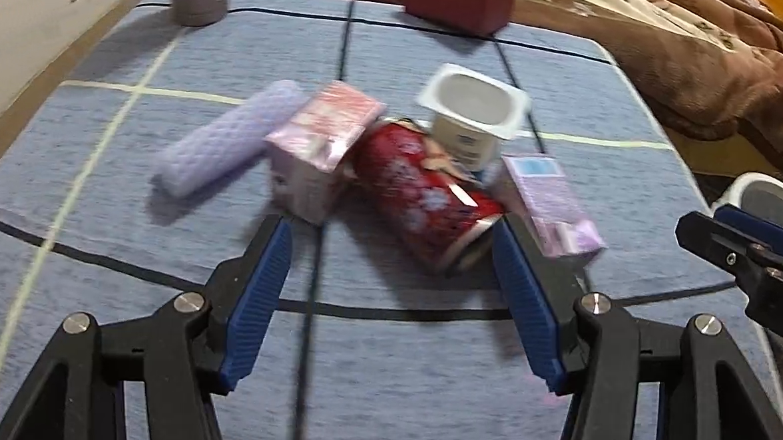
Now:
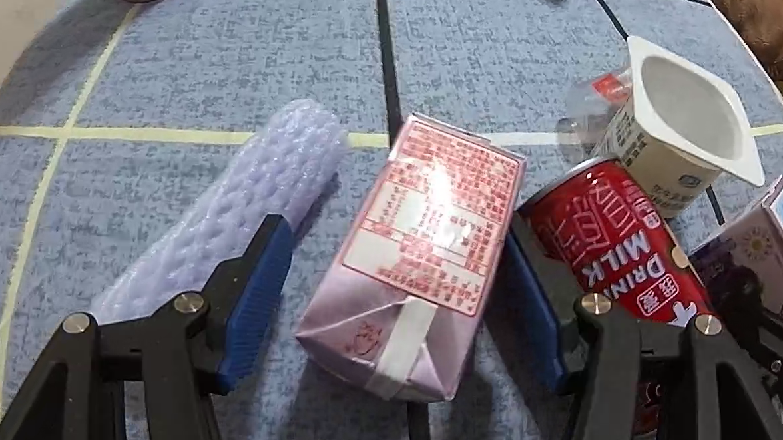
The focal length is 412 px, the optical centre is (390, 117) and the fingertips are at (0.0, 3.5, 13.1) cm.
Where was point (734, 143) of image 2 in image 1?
[506, 119]
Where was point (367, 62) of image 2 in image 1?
[329, 76]
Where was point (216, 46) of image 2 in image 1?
[239, 57]
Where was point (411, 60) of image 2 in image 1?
[355, 77]
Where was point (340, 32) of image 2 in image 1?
[315, 59]
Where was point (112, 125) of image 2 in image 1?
[171, 88]
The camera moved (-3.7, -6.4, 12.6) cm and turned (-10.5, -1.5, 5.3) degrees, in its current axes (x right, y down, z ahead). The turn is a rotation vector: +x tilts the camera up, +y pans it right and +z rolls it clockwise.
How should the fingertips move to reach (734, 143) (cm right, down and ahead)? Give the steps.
Same point in image 1: (506, 119)
Lens distortion: too large to triangulate
Estimated depth ≈ 11.1 cm
Right of the camera ≈ 12.5 cm
Down from the camera ≈ 0.9 cm
Offset = (right, down, depth) − fingertips = (12.5, 0.9, 11.1) − (0.0, 3.5, 13.1) = (12.5, -2.6, -2.0) cm
Would closing now pinch that exact spot? no
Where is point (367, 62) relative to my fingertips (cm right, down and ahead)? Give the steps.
Same point in image 1: (329, 76)
Lens distortion: small
Corrected for the turn = (329, 76) rotated by (10.5, 1.5, -5.3) degrees = (331, 3)
Parallax in y = 3 − 62 = -59 px
Pixels from centre = 3 − 117 = -114 px
Depth = (focal length × move down − pixels from centre × move ahead) ÷ parallax = (412 × (-6.4) − (-114) × 12.6) ÷ (-59) = (-2636.8 − (-1436.4)) ÷ (-59) = -1200.4 ÷ (-59) = 20.3 cm
Right of the camera = (x − centre x) × depth ÷ focal length = (367 − 390) × 20.3 ÷ 412 = -1.1 cm
Down from the camera = (y − centre y) × depth ÷ focal length = (62 − 117) × 20.3 ÷ 412 = -2.7 cm
Offset = (right, down, depth) − fingertips = (-1.1, -2.7, 20.3) − (0.0, 3.5, 13.1) = (-1.1, -6.2, 7.2) cm
Would closing now pinch that exact spot? no
